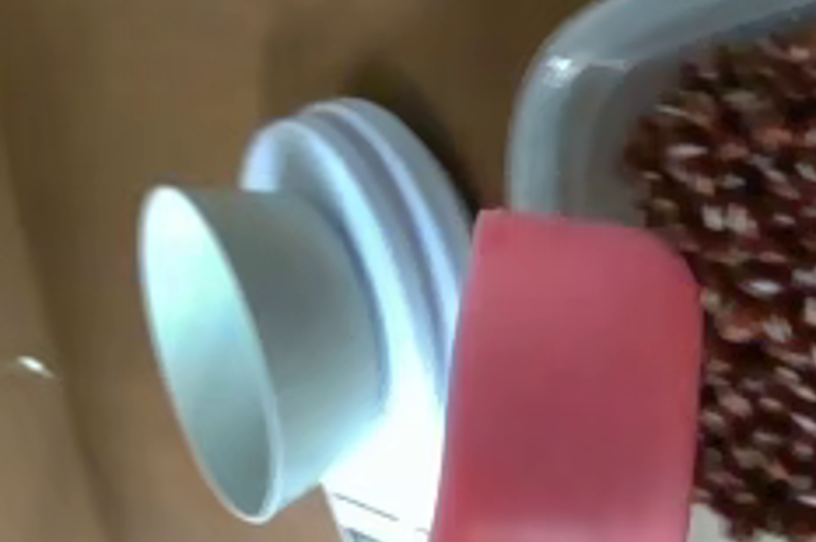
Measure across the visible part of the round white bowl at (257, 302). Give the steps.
Physical size ≈ 10.2 cm
Opposite edges: (228, 190), (303, 492)
Size in pixels = √((303 - 228)² + (492 - 190)²) = 311 px
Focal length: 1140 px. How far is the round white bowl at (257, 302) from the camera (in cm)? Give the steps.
Distance = focal length · physical size / size in pixels = 1140 · 10.2 / 311 = 37.4 cm
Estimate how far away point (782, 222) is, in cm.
19.7
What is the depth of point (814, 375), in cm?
19.9
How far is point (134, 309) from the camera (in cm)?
83.4
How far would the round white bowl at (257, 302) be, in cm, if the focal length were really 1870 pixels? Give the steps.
Distance = focal length · physical size / size in pixels = 1870 · 10.2 / 311 = 61.3 cm
